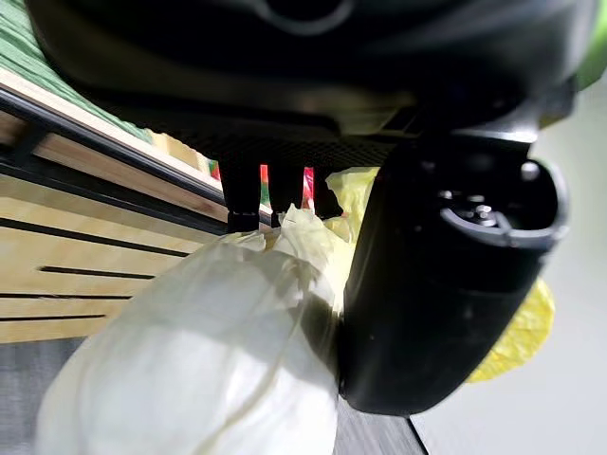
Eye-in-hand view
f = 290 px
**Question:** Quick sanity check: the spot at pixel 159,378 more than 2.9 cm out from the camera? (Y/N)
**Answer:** Y

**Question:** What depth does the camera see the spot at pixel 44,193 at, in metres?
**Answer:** approx. 0.308 m

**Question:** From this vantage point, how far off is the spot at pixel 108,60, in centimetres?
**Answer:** approx. 4.5 cm

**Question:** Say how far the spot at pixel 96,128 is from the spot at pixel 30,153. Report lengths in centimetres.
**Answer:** approx. 5.8 cm

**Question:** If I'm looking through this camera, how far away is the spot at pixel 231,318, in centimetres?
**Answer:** approx. 8.0 cm

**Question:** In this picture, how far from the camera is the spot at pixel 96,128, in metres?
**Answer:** approx. 0.268 m

